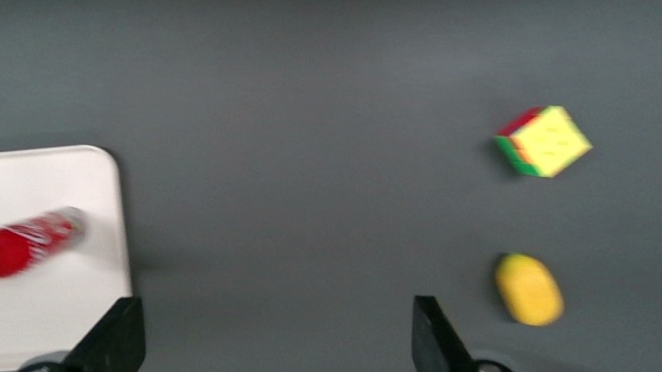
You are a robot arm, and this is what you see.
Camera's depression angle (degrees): 83 deg
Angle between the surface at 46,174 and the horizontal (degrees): 1 deg
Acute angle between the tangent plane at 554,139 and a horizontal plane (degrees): 2 deg
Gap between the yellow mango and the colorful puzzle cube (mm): 88 mm
